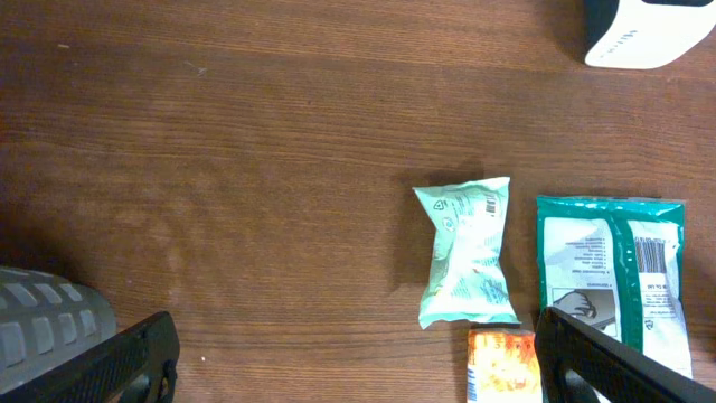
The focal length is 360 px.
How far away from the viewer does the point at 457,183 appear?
0.338m

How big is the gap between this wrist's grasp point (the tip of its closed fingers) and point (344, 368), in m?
0.239

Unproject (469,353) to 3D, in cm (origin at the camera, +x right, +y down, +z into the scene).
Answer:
(9.2, 12.6, 30.1)

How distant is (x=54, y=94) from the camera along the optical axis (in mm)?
326

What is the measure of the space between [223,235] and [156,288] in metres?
0.071

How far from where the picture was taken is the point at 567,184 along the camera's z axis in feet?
1.131

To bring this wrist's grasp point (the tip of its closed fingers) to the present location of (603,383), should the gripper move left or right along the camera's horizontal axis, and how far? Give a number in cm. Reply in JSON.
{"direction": "right", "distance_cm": 4.9}

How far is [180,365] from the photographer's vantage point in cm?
30.1

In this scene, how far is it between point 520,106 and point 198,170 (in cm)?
31.0

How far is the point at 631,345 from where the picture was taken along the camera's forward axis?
30.6 centimetres

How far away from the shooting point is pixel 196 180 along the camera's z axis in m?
0.323

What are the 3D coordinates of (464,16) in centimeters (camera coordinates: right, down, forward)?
(10.7, -18.7, 36.3)

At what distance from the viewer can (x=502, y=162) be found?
1.127 feet

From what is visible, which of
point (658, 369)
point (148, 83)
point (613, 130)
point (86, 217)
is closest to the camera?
point (658, 369)

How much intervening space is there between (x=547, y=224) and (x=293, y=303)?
23.6cm

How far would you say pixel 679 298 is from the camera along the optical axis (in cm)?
32.4

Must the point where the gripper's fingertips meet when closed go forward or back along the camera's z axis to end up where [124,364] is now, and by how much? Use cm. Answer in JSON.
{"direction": "back", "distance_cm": 2.1}

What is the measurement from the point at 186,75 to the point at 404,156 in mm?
217

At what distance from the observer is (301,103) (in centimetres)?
34.0

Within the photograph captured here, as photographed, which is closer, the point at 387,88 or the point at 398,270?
the point at 398,270

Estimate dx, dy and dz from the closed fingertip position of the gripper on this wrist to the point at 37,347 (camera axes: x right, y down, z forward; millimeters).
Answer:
(-175, 46, 103)

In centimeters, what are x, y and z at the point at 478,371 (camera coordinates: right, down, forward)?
(9.7, 13.7, 29.4)

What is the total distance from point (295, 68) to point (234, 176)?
117 mm

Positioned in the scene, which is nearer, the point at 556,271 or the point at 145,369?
the point at 145,369

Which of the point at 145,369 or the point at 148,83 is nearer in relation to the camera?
the point at 145,369

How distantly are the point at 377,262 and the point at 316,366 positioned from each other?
10.2cm

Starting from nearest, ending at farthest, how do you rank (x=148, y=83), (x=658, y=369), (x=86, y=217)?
(x=658, y=369), (x=86, y=217), (x=148, y=83)
